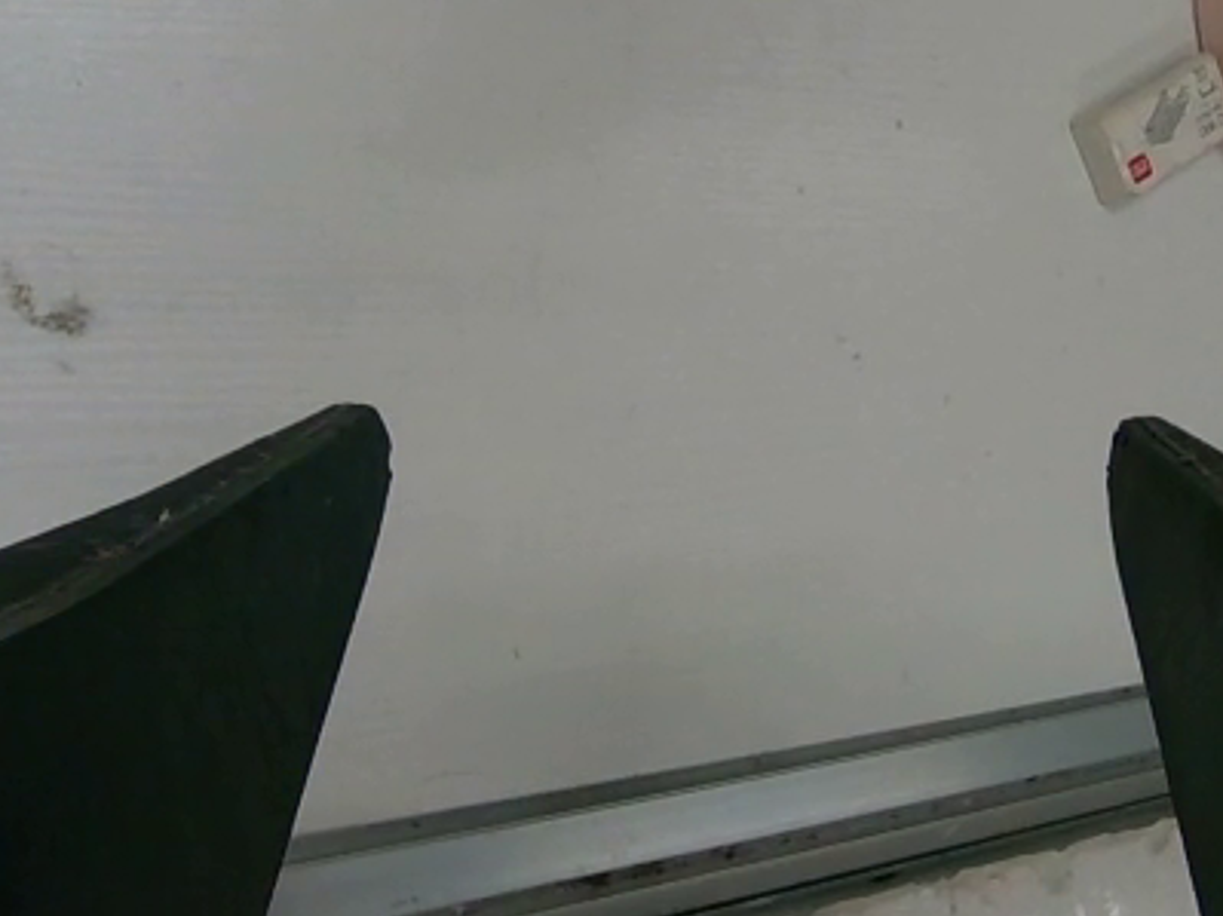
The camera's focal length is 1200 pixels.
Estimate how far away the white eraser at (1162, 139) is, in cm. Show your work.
Physical size ≈ 3.2 cm
Edges: (1135, 86), (1178, 170)
Apparent size = √((1178 − 1135)² + (170 − 86)²) = 94 px
Distance from the camera = focal length × physical size ÷ apparent size = 1200 × 3.2 ÷ 94 = 40.9 cm
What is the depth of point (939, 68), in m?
0.377
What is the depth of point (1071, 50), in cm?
39.7
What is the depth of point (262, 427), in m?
0.303
